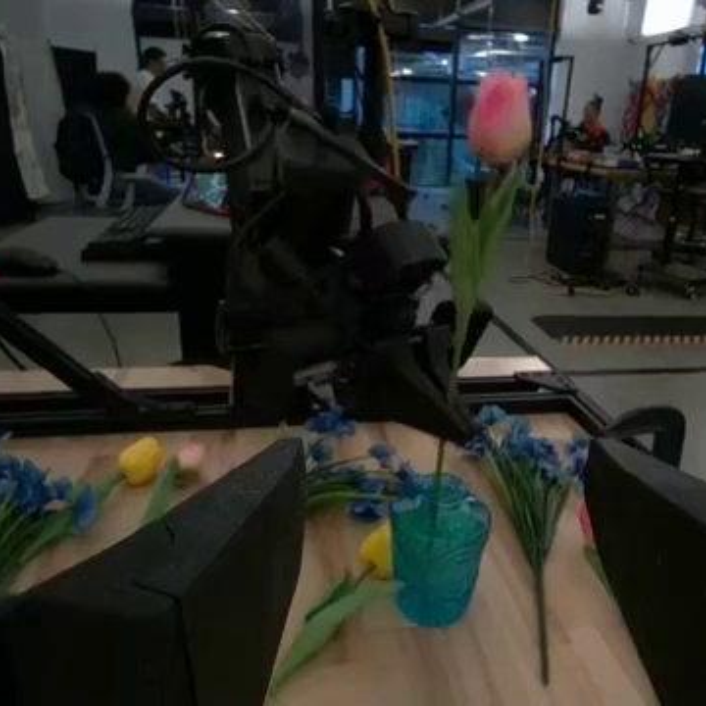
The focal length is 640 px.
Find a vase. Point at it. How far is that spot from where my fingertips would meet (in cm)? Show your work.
Where the fingertips would meet: at (454, 465), depth: about 10.9 cm
Vase: at (440, 538), depth: about 41.0 cm
Ahead = object depth - fingertip depth = 41.0 - 10.9 = 30.1 cm
Right of the fingertips: about 2.0 cm
Down from the fingertips: about 9.8 cm
Total distance = sqrt(ahead^2 + right^2 + down^2) = sqrt(30.1^2 + 2.0^2 + 9.8^2) = 31.7 cm
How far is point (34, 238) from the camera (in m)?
1.161
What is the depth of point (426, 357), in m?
0.412
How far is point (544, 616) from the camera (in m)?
0.444
